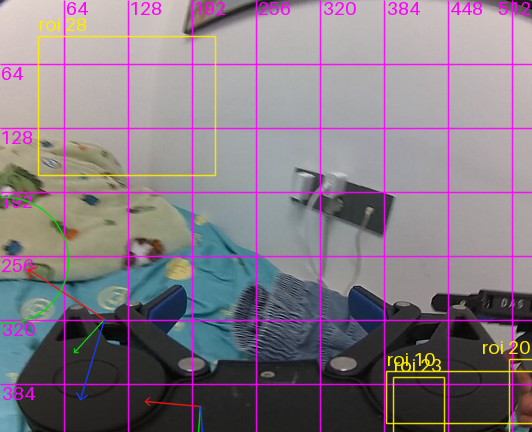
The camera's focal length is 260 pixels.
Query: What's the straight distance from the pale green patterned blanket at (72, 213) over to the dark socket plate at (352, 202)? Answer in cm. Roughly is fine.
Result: 65 centimeters
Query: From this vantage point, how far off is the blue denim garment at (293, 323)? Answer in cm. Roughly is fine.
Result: 27 centimeters
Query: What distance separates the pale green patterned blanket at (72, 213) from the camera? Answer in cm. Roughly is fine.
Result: 51 centimeters
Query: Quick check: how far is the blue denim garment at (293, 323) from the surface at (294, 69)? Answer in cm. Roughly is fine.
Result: 54 centimeters
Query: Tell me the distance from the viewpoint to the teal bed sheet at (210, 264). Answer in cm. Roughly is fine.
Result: 55 centimeters
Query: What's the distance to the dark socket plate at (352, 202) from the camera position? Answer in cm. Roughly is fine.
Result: 49 centimeters
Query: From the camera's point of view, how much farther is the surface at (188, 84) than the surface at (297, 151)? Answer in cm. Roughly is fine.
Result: 27 centimeters
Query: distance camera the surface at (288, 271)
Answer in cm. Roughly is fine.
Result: 65 centimeters
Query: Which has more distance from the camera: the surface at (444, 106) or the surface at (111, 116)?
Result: The surface at (111, 116)
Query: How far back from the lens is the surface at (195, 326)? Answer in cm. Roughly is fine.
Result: 38 centimeters
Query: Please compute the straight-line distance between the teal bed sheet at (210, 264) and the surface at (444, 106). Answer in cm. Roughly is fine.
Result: 57 centimeters
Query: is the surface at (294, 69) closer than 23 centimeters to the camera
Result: No
